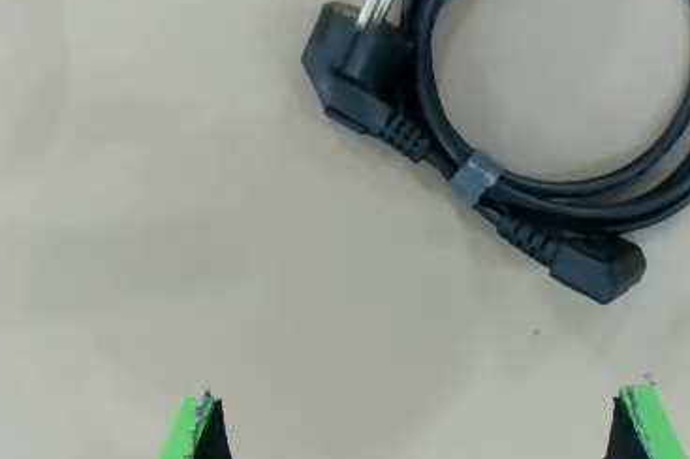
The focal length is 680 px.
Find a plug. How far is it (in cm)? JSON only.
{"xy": [356, 53], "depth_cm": 23.2}
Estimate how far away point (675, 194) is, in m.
0.260
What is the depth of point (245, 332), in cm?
27.3
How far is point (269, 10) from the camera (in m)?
0.256
